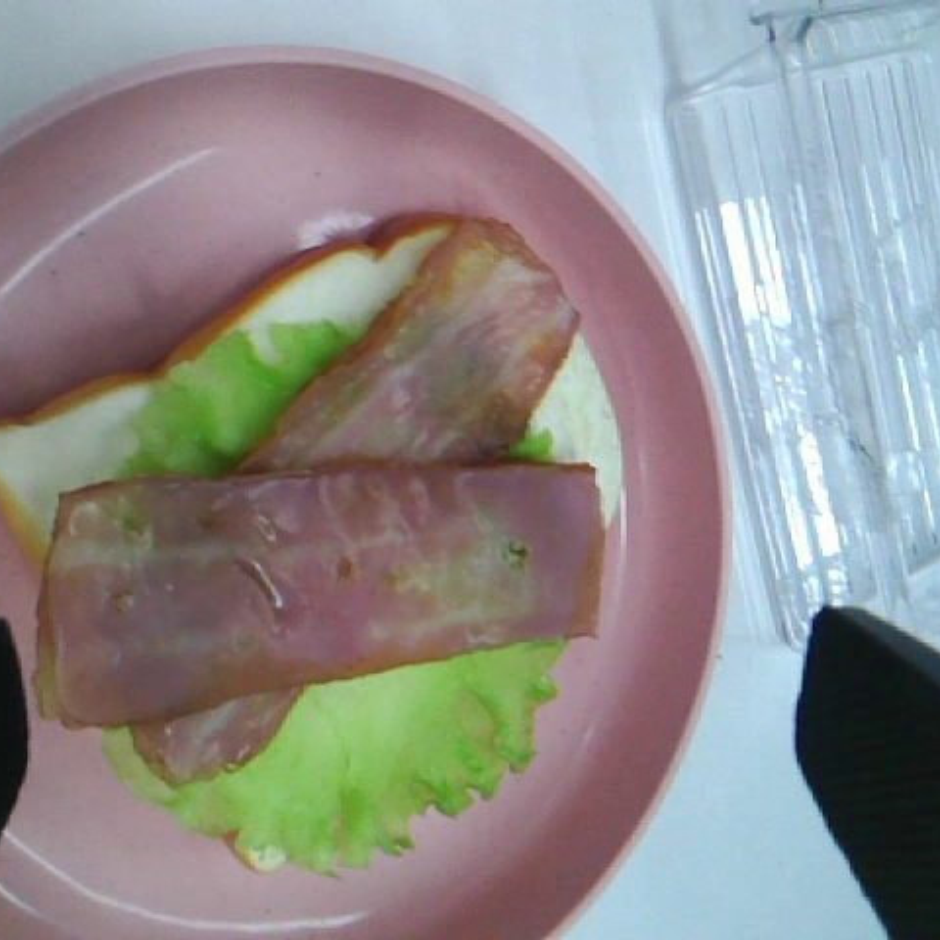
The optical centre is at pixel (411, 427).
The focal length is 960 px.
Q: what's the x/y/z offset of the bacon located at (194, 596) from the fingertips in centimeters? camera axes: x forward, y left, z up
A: (5.8, 4.0, 0.0)
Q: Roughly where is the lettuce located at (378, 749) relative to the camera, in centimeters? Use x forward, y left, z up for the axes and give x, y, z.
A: (20.8, 0.7, -6.9)
